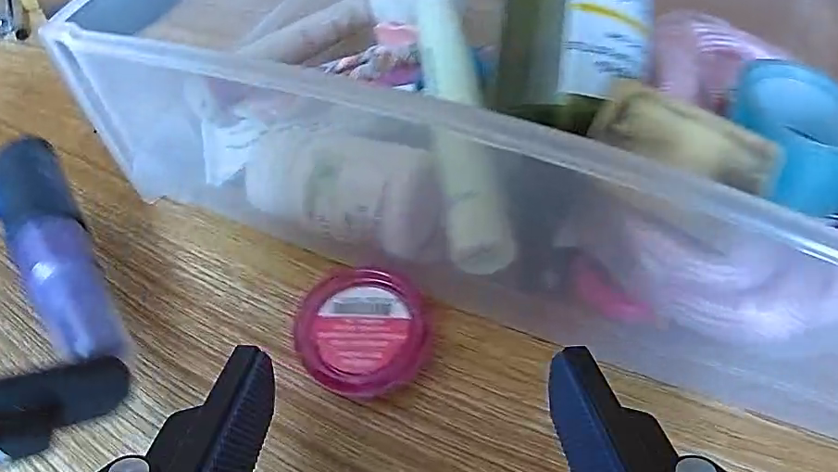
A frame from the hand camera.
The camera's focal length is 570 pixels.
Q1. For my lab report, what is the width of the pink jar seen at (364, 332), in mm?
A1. around 36 millimeters

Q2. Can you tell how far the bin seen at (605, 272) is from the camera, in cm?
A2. around 11.0 centimeters

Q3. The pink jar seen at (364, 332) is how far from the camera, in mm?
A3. around 144 millimeters

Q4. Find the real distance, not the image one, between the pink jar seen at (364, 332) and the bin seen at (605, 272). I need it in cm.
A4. around 6.4 centimeters

